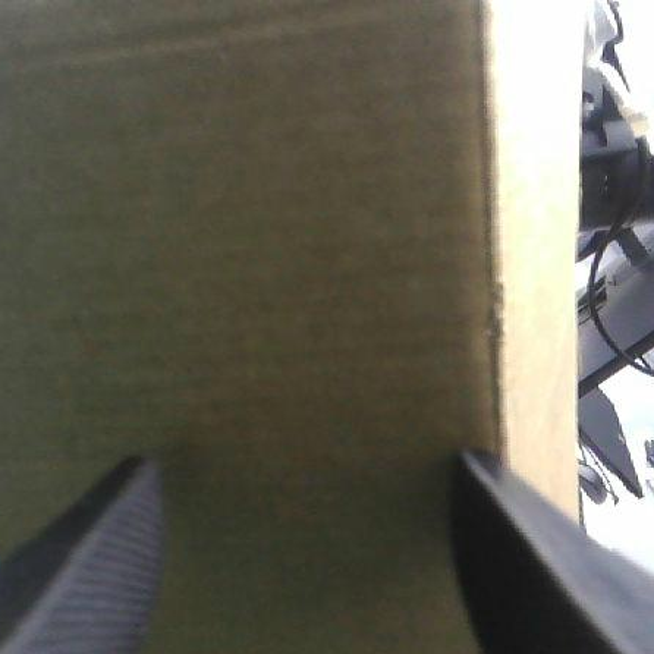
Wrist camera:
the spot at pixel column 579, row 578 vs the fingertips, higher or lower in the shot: Lower
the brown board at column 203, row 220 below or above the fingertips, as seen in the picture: Above
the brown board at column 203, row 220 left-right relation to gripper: Left
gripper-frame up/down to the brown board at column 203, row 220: 47 mm up
